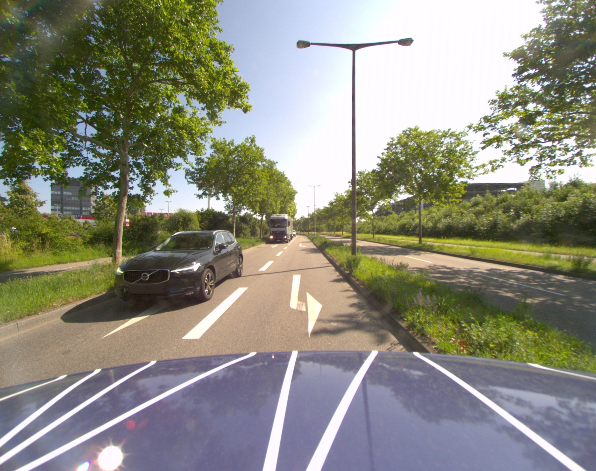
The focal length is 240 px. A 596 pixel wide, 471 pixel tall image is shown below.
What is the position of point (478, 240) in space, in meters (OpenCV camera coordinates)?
(21.43, 0.56, 28.33)

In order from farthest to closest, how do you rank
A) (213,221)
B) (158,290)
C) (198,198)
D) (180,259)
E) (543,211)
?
(213,221) → (543,211) → (198,198) → (180,259) → (158,290)

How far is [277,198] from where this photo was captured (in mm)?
38060

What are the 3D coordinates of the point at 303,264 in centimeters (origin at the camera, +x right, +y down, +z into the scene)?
(26, 144, 1163)

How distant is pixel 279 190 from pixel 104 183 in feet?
88.9

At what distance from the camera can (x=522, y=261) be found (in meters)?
11.4

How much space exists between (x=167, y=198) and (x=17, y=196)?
15656 mm

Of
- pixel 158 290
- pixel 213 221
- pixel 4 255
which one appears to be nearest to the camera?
pixel 158 290

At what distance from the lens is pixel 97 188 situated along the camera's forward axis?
1087 cm

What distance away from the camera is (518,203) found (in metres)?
27.2

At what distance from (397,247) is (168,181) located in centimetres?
2050

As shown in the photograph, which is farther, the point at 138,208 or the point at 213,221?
the point at 213,221

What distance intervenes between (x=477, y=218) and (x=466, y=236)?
10.8 feet

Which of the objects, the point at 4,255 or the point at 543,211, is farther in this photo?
the point at 543,211

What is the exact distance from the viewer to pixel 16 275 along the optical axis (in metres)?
9.72

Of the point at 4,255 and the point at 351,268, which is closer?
the point at 351,268

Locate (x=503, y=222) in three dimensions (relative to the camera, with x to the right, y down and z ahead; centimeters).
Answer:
(2260, -139, 2624)

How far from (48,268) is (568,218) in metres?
35.3

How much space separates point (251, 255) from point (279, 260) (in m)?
3.94

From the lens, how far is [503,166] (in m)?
12.5

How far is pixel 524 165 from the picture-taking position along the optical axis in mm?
12453

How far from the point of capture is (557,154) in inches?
426

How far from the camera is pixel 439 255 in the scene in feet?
52.9
